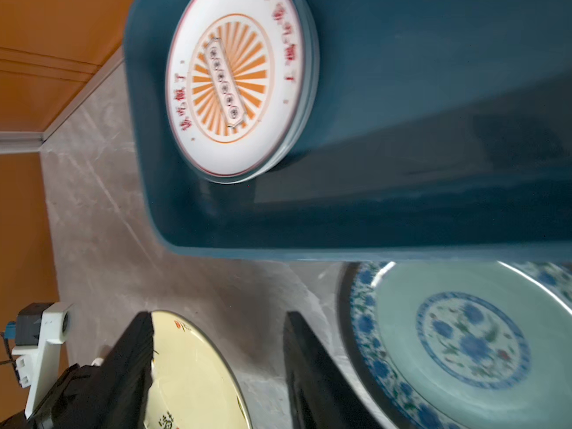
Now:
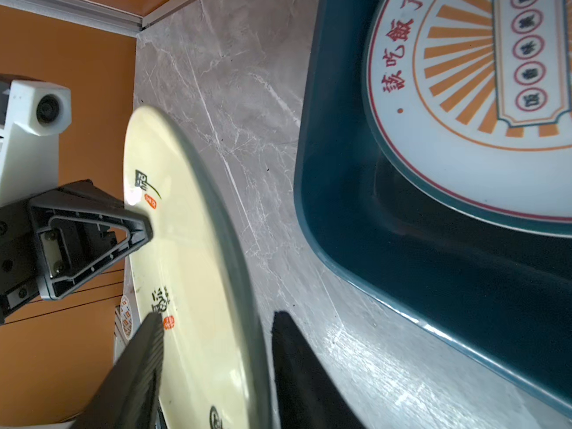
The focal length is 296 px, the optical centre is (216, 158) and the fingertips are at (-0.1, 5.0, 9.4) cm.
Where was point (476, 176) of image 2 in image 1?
[228, 161]
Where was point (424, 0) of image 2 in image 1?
[184, 75]
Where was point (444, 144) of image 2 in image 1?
[214, 149]
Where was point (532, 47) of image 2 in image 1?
[226, 87]
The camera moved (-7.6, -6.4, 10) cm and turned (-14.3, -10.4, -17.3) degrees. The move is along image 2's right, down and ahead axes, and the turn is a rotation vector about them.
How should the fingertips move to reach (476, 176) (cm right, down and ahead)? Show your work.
Match in image 1: (228, 161)
Lens distortion: small
Corrected for the turn = (228, 161) rotated by (14.3, 10.4, 17.3) degrees = (293, 98)
Disparity in x = 293 - 476 = -183 px
Pixels from centre = 293 - 216 = 77 px
Depth = (focal length * move right - pixels from centre * move ahead) / disparity = (296 * (-7.6) - 77 * 10) / (-183) = (-2249.6 - 770) / (-183) = -3019.6 / (-183) = 16.5 cm
Right of the camera = (x - centre x) * depth / focal length = (476 - 216) * 16.5 / 296 = 14.5 cm
Down from the camera = (y - centre y) * depth / focal length = (176 - 158) * 16.5 / 296 = 1.0 cm
From the fingertips = (right, down, depth) - fingertips = (14.5, 1.0, 16.5) - (-0.1, 5.0, 9.4) = (14.6, -4.0, 7.1) cm
Between the fingers? no
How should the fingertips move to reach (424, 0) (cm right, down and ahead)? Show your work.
Match in image 1: (184, 75)
Lens distortion: small
Corrected for the turn = (184, 75) rotated by (14.3, 10.4, 17.3) degrees = (278, -10)
Disparity in x = 278 - 424 = -146 px
Pixels from centre = 278 - 216 = 62 px
Depth = (focal length * move right - pixels from centre * move ahead) / disparity = (296 * (-7.6) - 62 * 10) / (-146) = (-2249.6 - 620) / (-146) = -2869.6 / (-146) = 19.7 cm
Right of the camera ~ 13.9 cm
Down from the camera ~ -9.9 cm
From the fingertips = (right, down, depth) - fingertips = (13.9, -9.9, 19.7) - (-0.1, 5.0, 9.4) = (14.0, -14.9, 10.3) cm
Between the fingers? no
